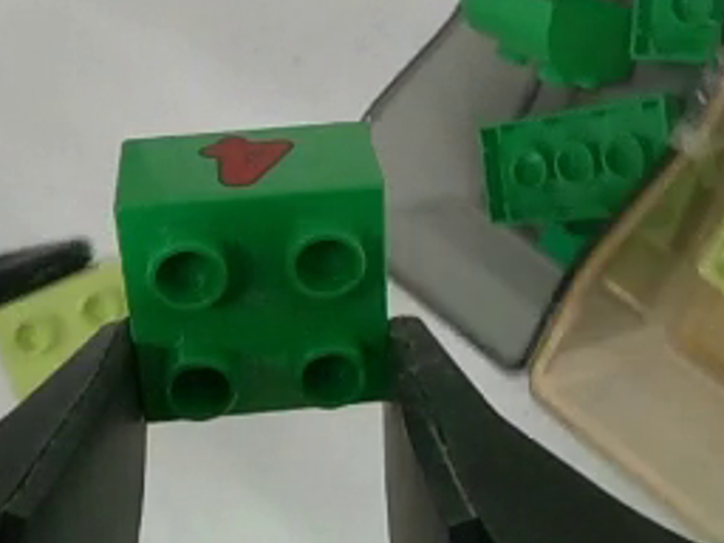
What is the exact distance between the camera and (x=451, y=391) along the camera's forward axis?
11.4cm

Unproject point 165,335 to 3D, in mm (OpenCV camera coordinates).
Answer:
(-23, 7, 133)

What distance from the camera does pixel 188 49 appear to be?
1.507 feet

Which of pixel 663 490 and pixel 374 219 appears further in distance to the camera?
pixel 663 490

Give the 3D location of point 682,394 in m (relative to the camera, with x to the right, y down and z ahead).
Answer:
(0.087, 0.033, 0.311)

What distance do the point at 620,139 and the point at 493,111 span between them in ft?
0.14

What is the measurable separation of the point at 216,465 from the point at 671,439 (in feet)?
0.77

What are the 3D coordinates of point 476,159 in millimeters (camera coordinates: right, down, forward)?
(36, -35, 352)

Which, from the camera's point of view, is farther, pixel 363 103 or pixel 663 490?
pixel 363 103

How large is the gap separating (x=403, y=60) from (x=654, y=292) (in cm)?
12.5

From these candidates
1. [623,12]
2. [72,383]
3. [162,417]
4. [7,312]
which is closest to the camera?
[72,383]

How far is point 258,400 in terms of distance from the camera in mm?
138

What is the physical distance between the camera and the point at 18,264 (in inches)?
9.86

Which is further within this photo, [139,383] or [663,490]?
[663,490]

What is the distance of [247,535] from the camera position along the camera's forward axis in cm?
46.3

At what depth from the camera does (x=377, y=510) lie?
0.41 meters

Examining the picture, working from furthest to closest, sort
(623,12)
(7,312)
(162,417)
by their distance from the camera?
(623,12), (7,312), (162,417)

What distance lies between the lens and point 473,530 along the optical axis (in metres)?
0.08

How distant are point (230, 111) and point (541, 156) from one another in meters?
0.16

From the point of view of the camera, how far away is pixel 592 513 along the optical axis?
0.276 feet

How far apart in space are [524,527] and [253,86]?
369 millimetres

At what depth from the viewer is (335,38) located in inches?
15.82
